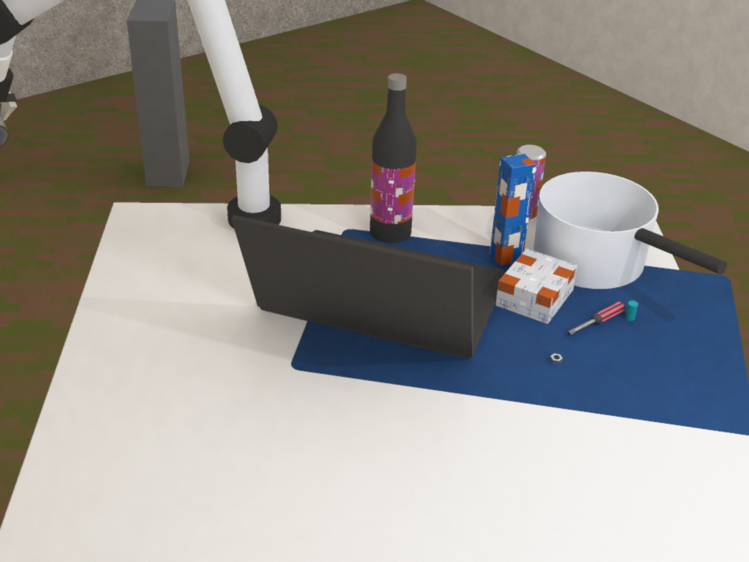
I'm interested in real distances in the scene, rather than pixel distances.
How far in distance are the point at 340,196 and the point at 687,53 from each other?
159.7 cm

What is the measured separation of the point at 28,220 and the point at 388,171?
214.0 centimetres

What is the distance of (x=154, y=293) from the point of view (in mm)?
1658

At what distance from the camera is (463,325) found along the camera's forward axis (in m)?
1.47

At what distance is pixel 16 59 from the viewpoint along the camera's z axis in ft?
13.62

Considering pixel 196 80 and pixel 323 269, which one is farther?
pixel 196 80

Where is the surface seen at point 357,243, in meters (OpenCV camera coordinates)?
(-0.023, -0.053, 1.403)

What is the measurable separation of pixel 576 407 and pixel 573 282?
285mm

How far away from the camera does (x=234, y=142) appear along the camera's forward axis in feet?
5.62

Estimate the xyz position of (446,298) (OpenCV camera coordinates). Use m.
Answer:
(0.102, 0.025, 1.431)

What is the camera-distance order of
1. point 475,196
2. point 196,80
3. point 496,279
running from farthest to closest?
1. point 196,80
2. point 475,196
3. point 496,279

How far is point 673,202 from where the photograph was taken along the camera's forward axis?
12.134 feet

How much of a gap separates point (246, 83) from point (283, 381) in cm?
51.8

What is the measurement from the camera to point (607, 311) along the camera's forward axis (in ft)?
5.33

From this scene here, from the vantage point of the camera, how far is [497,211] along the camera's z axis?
1.71 meters

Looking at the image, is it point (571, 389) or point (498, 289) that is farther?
point (498, 289)

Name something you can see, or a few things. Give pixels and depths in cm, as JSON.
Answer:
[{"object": "box", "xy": [512, 208], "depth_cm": 168.0}, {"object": "cap", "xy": [631, 310], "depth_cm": 162.2}]

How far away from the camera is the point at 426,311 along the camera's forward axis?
4.840 feet
